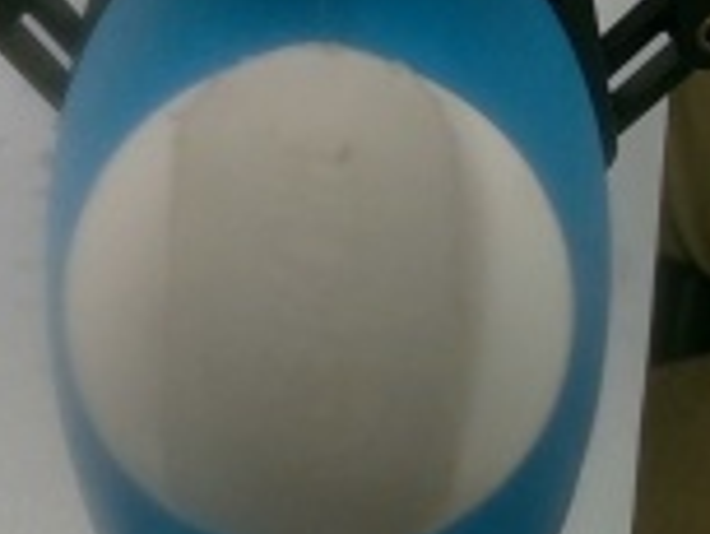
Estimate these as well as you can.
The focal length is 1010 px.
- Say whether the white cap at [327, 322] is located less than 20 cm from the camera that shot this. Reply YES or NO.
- YES
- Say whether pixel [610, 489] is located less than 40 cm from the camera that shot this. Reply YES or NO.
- YES
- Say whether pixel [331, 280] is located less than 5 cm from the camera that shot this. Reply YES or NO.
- NO
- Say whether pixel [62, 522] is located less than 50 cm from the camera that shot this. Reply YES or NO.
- YES
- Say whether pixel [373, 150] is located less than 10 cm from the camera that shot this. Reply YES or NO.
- YES
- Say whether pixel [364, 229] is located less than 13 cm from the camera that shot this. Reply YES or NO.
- YES
